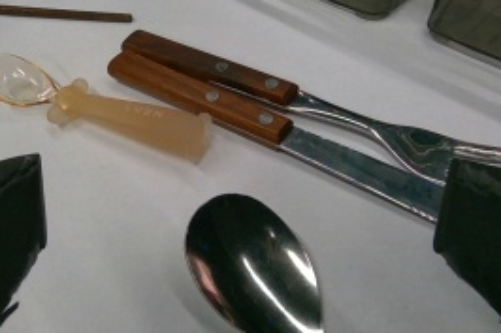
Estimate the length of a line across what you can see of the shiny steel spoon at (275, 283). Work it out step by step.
True size ≈ 3.2 cm
Opposite edges: (230, 321), (308, 256)
Size in the image = √((308 - 230)² + (321 - 256)²) = 102 px
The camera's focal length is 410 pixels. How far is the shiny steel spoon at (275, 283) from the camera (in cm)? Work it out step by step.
Depth = focal length × true size / size in the image = 410 × 3.2 / 102 = 12.9 cm
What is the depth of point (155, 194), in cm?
16.2
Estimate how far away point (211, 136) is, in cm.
17.8
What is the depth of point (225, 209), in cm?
13.2
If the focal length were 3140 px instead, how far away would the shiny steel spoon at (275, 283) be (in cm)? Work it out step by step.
Depth = focal length × true size / size in the image = 3140 × 3.2 / 102 = 98.5 cm
